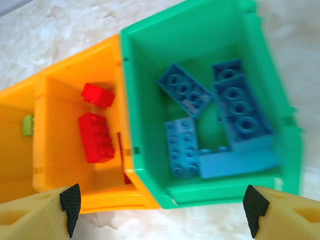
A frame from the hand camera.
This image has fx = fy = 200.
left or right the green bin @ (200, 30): Right
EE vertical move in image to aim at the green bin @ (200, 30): Up
